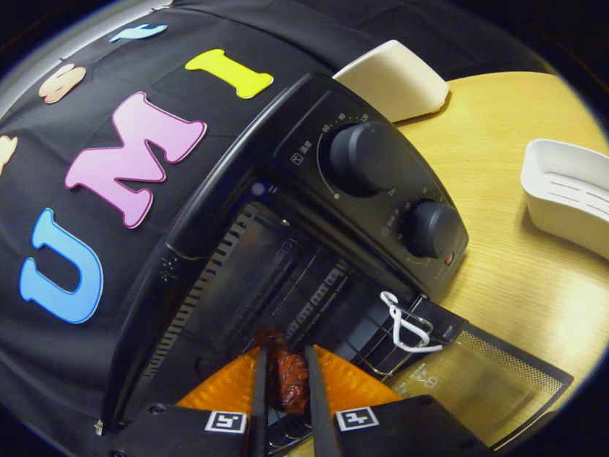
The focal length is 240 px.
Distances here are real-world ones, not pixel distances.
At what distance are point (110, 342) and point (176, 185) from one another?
0.557 meters

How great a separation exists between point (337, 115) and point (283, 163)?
3.8 centimetres

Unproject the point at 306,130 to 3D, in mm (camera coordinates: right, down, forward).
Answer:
(2, -47, 93)

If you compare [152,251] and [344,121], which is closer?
[344,121]

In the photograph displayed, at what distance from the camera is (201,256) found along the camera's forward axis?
0.088 metres

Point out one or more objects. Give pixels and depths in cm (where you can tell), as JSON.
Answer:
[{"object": "white slotted tray", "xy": [579, 198]}, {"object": "wooden table", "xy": [509, 271]}, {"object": "black toaster oven", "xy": [245, 198], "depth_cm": 9.1}]

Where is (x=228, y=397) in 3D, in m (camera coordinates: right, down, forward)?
(-0.028, 0.076, 0.068)

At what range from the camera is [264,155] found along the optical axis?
0.292 feet

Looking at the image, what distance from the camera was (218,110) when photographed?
574 mm

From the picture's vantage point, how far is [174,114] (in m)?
0.526

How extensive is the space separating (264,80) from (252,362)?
0.817m

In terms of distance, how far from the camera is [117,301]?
473mm

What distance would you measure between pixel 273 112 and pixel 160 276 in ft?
0.290

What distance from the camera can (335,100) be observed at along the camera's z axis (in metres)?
0.095

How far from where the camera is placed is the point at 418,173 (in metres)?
0.120

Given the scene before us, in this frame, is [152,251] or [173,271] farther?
[152,251]

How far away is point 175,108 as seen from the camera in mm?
525

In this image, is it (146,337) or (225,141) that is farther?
(225,141)
